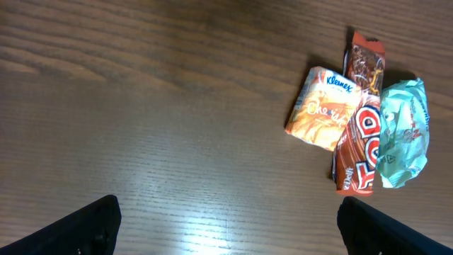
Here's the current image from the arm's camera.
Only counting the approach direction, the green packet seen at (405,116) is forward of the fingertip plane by 6 in.
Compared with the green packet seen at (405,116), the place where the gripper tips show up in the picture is lower.
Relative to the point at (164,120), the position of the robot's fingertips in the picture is lower.
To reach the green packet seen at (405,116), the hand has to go right.
